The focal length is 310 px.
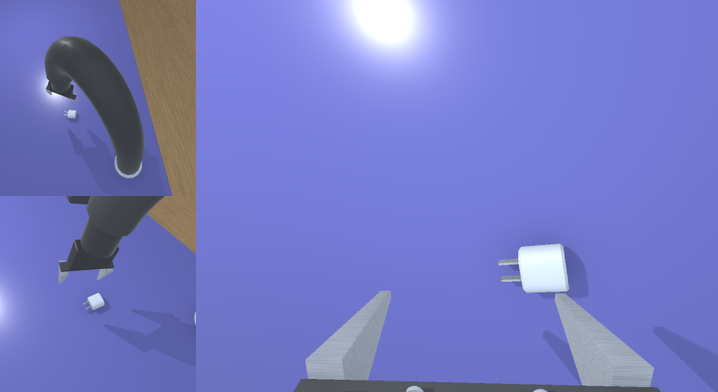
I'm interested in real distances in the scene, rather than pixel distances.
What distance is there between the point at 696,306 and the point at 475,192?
161mm

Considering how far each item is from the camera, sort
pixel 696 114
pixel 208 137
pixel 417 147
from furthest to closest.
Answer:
1. pixel 208 137
2. pixel 417 147
3. pixel 696 114

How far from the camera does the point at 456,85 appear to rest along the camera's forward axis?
0.21 meters

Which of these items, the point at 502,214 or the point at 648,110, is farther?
the point at 502,214

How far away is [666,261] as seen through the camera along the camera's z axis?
19.7cm

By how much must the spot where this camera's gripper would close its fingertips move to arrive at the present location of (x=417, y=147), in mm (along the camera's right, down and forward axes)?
(-37, -83, 87)

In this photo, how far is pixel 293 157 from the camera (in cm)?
26.5

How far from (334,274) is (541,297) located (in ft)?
0.60

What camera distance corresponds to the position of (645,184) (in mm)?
191

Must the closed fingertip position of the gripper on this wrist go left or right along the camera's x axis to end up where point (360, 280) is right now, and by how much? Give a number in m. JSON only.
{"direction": "left", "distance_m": 0.093}

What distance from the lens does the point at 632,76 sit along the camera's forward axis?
18.1cm

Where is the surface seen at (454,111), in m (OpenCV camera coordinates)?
(-0.001, -0.060, 0.216)

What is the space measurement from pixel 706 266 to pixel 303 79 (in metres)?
0.32

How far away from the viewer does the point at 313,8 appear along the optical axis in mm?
230

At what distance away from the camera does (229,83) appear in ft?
0.88

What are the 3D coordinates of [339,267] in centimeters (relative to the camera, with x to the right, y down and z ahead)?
(-10.6, 6.4, 27.6)

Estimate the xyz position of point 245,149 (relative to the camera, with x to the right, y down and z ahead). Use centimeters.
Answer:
(-19.3, -4.3, 27.9)

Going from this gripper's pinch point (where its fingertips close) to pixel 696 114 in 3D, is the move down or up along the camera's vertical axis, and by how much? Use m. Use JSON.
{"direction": "up", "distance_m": 0.093}

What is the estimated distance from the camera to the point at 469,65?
0.21 meters

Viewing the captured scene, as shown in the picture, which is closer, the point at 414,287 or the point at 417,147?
the point at 417,147

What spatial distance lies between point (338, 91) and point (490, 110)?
12.2 cm

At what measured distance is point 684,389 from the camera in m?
0.21

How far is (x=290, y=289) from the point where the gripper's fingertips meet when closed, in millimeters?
235

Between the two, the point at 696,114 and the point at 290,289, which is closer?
the point at 696,114

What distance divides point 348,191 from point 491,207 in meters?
0.12

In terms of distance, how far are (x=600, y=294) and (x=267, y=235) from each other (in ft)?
0.97

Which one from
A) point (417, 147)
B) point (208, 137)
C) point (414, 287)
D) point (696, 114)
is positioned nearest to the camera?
point (696, 114)
